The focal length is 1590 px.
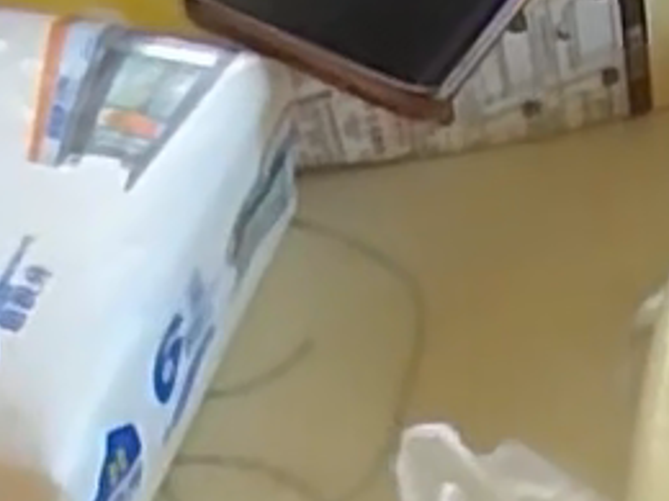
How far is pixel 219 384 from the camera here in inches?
14.86

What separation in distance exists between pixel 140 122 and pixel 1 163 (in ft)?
0.10

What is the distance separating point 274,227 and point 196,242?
0.05 meters

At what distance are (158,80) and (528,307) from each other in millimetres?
138

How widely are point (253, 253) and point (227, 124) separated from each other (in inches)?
1.43

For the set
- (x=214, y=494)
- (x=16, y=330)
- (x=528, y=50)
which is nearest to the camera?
(x=16, y=330)

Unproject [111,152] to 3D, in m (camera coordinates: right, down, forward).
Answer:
(-0.049, -0.021, 0.348)

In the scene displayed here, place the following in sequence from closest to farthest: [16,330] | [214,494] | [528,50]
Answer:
[16,330] < [214,494] < [528,50]

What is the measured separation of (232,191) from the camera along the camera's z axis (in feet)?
1.19

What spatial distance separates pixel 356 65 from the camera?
36.4cm

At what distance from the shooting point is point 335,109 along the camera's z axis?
1.308 feet

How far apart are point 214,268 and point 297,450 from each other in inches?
1.82

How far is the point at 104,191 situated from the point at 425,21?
0.09 meters

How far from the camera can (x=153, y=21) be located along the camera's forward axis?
386 mm

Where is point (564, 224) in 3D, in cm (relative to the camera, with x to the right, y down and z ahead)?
(6.5, -0.7, 44.6)

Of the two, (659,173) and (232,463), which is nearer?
(232,463)

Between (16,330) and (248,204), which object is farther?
(248,204)

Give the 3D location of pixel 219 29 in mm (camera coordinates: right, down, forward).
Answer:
(-27, -53, 381)

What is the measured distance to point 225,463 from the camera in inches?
14.30

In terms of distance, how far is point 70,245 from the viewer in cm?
32.8

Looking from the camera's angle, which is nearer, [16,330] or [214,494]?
[16,330]

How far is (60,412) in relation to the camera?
30.9 centimetres

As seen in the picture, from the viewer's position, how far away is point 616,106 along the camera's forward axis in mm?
433
